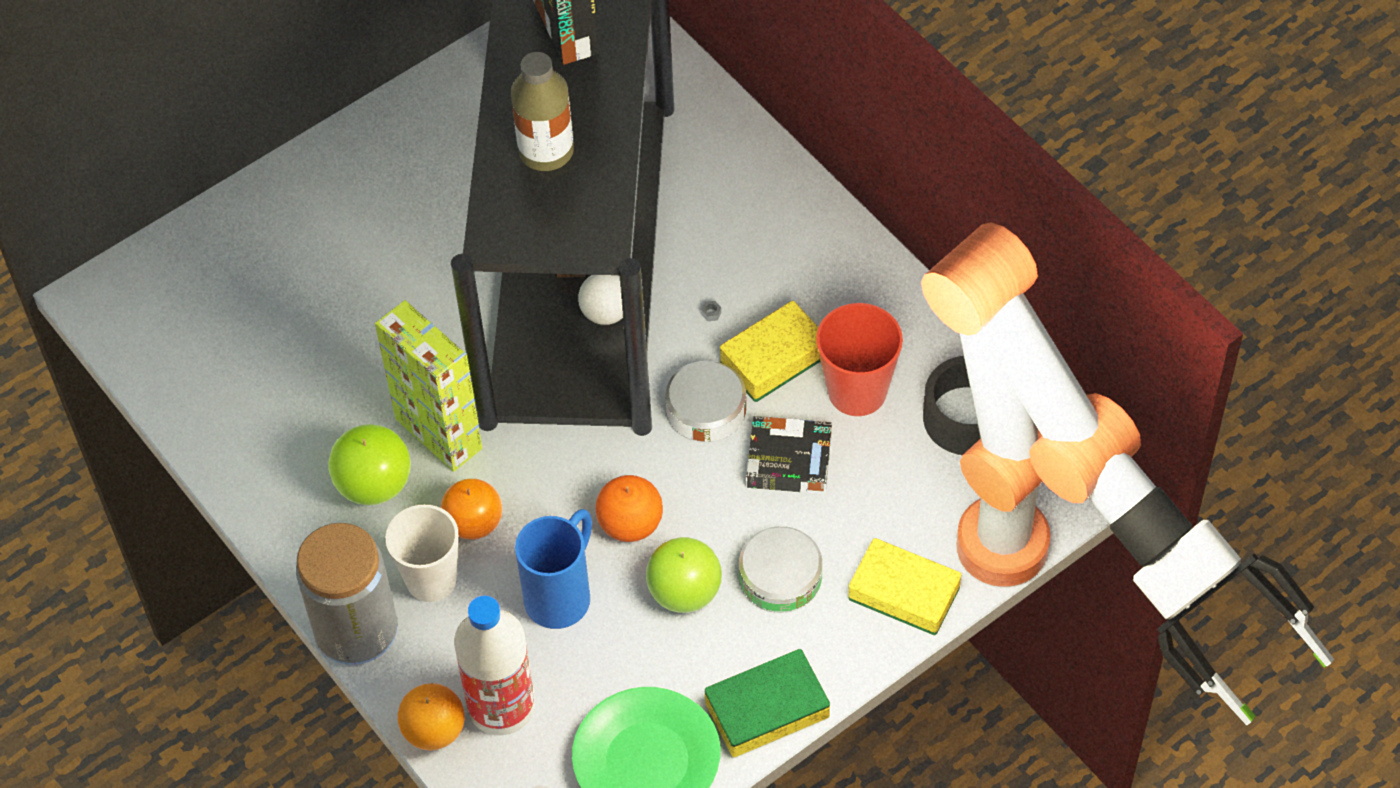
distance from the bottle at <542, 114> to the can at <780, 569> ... 0.5 m
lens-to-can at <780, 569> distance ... 2.9 m
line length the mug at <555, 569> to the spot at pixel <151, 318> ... 0.6 m
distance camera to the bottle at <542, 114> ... 2.7 m
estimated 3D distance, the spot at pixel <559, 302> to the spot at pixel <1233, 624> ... 1.2 m
